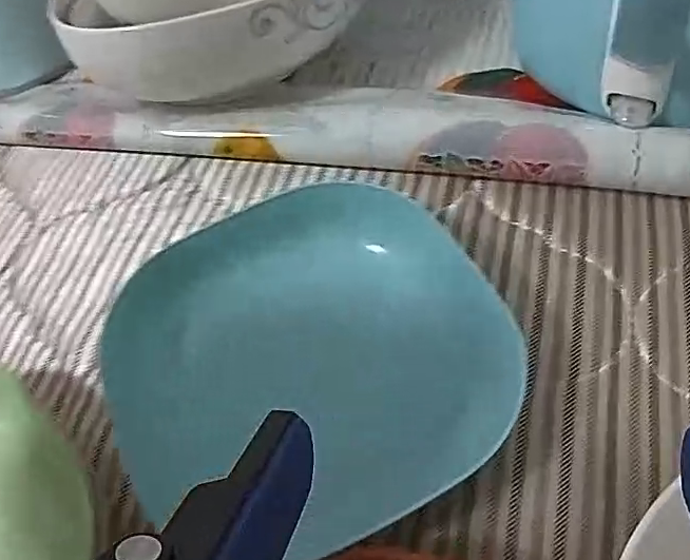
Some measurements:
camera-to-surface at (283,133) minus camera-to-surface at (633,87) in millimetres?
Answer: 41
I want the one farther from the camera, the surface at (659,361) or the surface at (533,34).
Answer: surface at (533,34)
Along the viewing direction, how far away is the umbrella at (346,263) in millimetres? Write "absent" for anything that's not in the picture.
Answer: absent
When you look at this picture and think about how far things are from the camera, which would you say is nearer, the surface at (374,50) or the blue plate at (315,360)? Write "absent" for anything that's not in the picture.
Answer: blue plate at (315,360)
